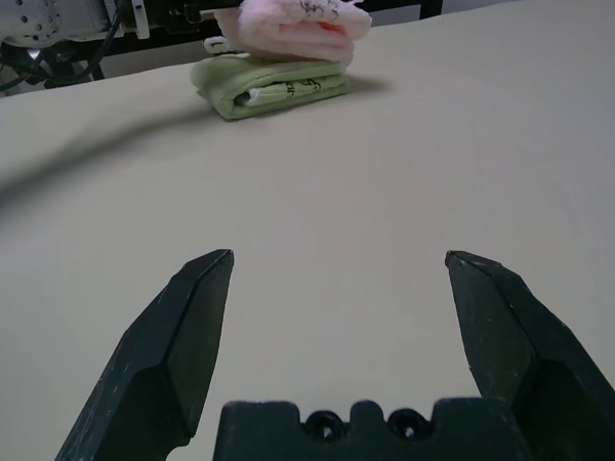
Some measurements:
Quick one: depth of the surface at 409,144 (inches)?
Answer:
16 in
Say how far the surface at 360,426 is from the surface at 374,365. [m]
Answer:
0.14 m
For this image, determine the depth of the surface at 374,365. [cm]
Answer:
20 cm
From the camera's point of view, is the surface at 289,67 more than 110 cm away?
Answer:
Nope
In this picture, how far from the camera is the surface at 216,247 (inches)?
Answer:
11 in
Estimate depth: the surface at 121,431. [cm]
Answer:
7 cm
